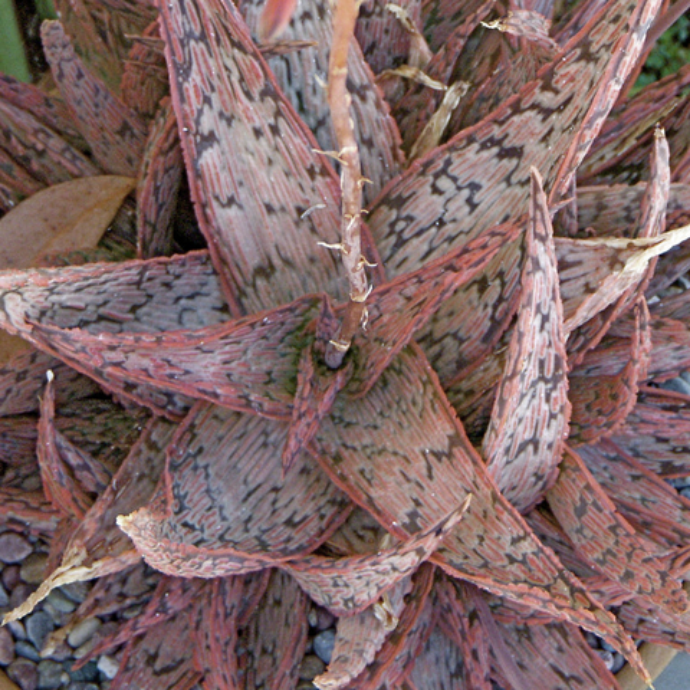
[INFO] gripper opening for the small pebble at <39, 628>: 0.3 inches
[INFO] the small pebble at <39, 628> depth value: 14.3 inches
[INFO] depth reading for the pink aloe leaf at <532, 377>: 11.6 inches
